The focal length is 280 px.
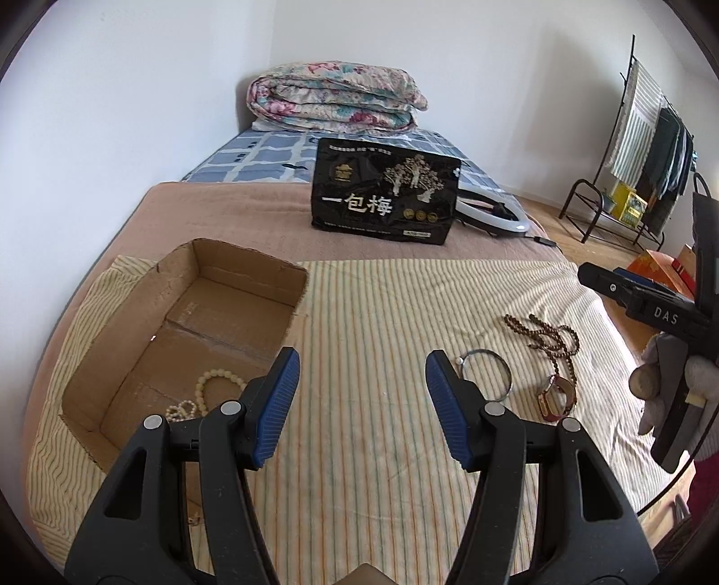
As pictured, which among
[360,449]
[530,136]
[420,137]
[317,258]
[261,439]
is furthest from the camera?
[530,136]

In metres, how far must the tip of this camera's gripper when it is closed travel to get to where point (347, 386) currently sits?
0.142

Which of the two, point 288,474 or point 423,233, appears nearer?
point 288,474

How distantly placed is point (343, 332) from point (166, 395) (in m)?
0.205

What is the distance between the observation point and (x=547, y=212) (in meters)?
1.680

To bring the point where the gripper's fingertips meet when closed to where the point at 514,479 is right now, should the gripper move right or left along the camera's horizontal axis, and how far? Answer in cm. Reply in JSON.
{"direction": "right", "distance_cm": 3.3}

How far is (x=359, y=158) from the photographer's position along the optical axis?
0.401m

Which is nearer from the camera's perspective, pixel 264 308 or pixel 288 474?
pixel 288 474

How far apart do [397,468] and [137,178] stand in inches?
26.24

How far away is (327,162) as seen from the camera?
0.400 meters

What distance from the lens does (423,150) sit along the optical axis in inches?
40.98

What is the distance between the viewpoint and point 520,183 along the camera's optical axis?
172.6cm

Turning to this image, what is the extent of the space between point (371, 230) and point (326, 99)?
0.833 metres

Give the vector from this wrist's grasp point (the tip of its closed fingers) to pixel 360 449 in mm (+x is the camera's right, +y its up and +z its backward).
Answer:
(0, -110, -82)

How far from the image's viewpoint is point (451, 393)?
0.249 ft

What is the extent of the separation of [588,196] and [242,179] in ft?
7.826

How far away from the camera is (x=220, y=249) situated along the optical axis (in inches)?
11.46

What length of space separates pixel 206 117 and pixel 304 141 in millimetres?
366

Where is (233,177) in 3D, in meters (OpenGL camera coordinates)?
(-0.315, 0.263, -0.603)

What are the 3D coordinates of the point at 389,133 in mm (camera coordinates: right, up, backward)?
(126, 646, -1068)

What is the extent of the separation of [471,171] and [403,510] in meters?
1.054

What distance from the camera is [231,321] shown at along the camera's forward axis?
28.1 cm

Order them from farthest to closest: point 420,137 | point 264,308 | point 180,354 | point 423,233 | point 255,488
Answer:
point 420,137 → point 423,233 → point 264,308 → point 180,354 → point 255,488

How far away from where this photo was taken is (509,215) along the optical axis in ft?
1.897

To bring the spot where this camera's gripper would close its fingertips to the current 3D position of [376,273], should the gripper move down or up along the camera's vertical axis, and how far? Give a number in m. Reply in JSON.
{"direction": "up", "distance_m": 0.049}

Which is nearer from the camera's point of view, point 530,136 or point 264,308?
point 264,308

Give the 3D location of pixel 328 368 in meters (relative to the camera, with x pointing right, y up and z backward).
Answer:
(-0.033, -0.085, -0.269)
